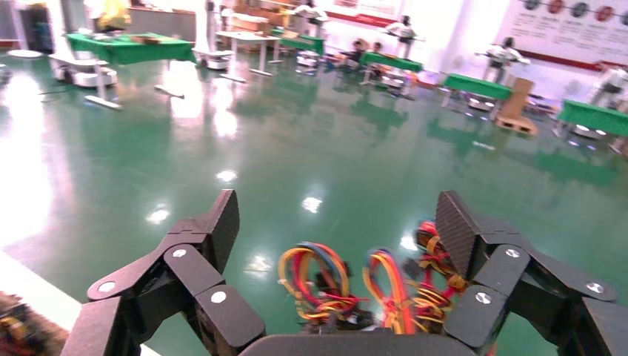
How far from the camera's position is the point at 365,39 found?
16.749 feet

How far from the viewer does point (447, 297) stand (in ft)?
1.115

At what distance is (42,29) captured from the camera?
314.0cm

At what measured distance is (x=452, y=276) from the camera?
33.6cm

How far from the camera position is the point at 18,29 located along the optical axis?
10.228ft

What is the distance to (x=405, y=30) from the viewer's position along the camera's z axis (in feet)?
14.683
